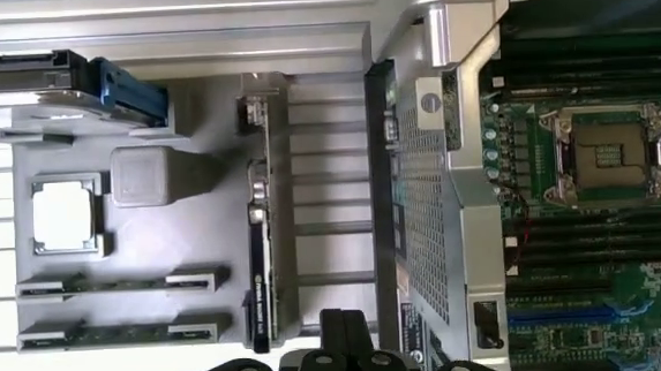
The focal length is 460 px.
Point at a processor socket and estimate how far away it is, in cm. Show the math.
Position in the image: (610, 146)
Edges: (604, 106), (609, 205)
Span in the image = √((609 - 604)² + (205 - 106)²) = 99 px
Actual span ≈ 7.5 cm
Depth = focal length · actual span / span in the image = 460 · 7.5 / 99 = 34.8 cm
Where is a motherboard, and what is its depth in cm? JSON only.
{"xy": [579, 111], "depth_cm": 34.3}
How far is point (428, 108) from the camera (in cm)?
20.8
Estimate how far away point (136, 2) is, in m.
0.371
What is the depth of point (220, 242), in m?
0.351
